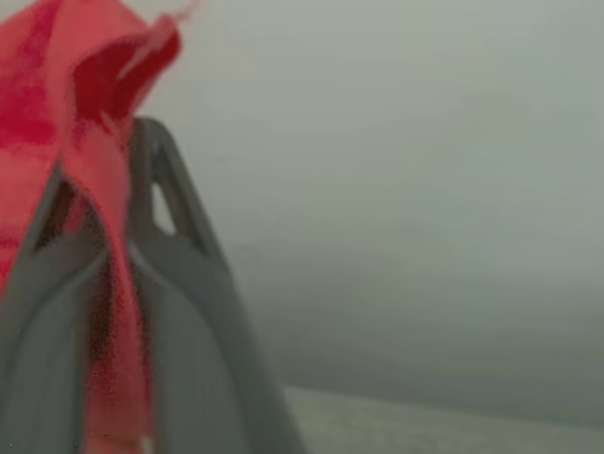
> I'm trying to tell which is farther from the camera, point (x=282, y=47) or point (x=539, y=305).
point (x=539, y=305)
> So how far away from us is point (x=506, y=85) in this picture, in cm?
29.4
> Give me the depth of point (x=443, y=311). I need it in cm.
41.2
